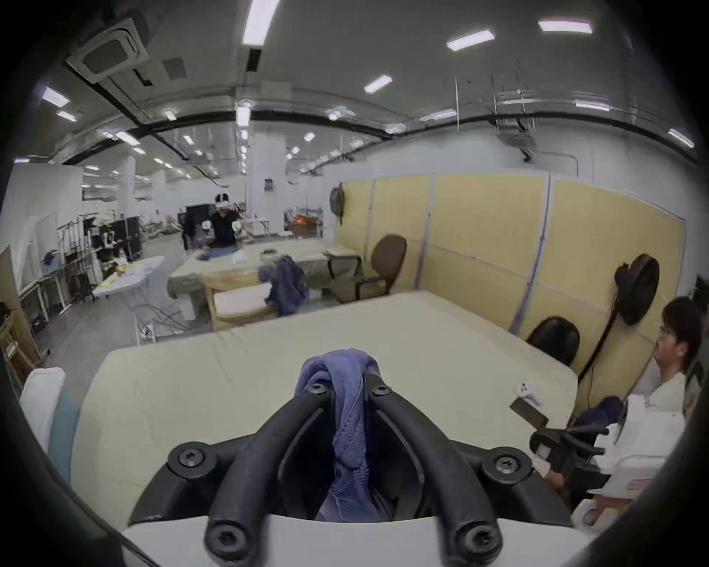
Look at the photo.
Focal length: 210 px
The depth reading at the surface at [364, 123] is 5.6 m.
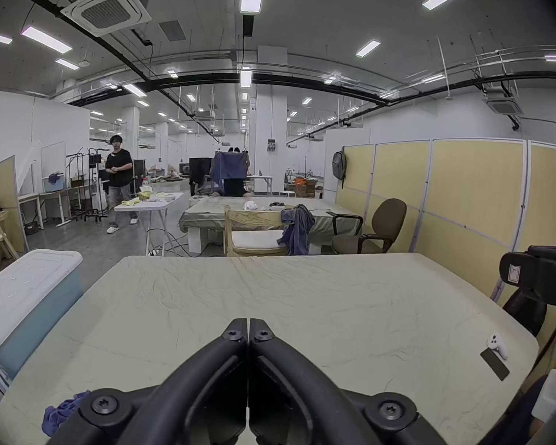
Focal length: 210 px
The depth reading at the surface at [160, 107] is 6.1 m.
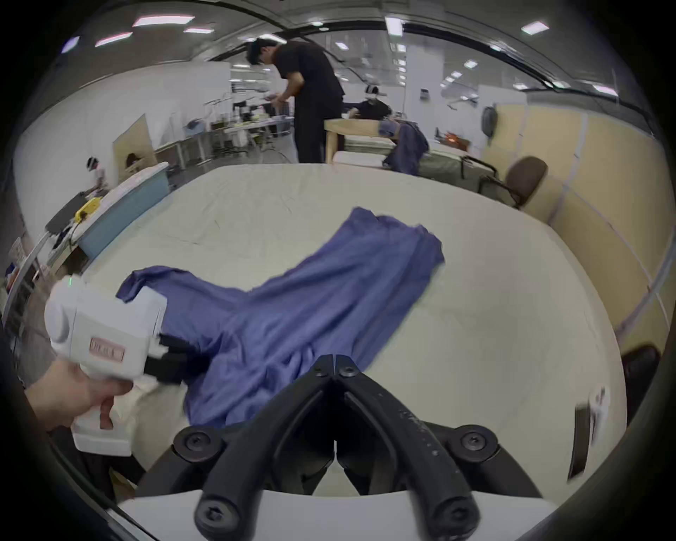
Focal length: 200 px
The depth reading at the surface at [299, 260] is 0.4 m.
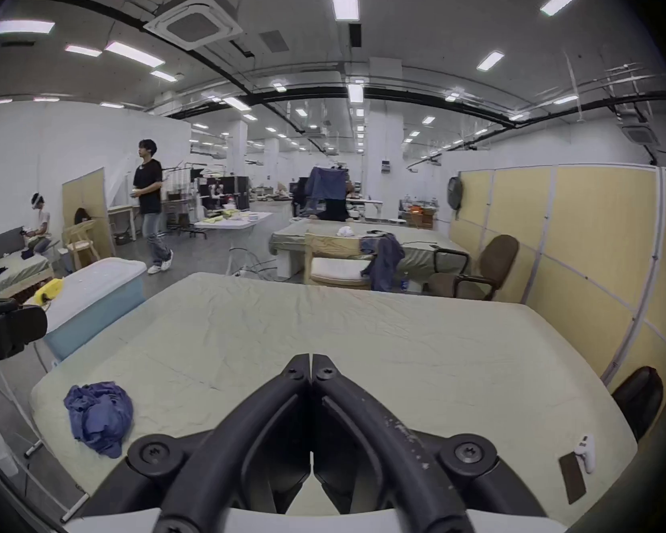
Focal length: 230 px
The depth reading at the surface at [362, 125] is 6.5 m.
